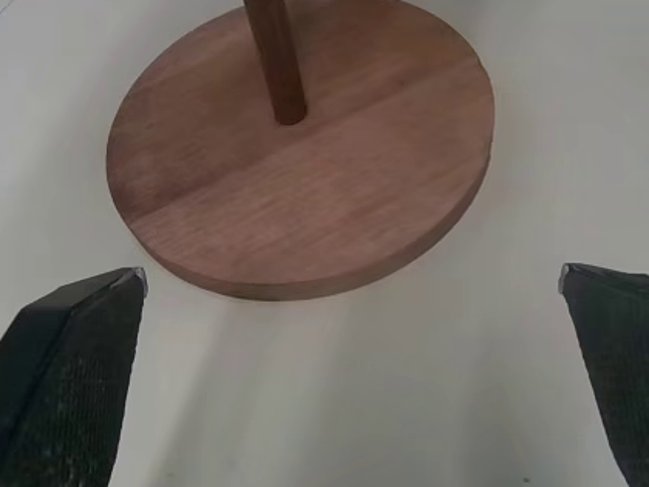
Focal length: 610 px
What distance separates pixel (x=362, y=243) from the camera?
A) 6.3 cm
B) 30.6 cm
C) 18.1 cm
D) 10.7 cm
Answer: C
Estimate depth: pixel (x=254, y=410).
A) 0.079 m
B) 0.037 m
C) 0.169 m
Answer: C
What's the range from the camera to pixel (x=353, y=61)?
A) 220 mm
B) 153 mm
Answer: A
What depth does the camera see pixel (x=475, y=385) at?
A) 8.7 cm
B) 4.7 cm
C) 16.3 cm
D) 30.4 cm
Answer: C
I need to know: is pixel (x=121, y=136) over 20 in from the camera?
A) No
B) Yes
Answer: A
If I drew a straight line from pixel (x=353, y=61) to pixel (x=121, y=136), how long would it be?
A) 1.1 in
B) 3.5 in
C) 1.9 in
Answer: B
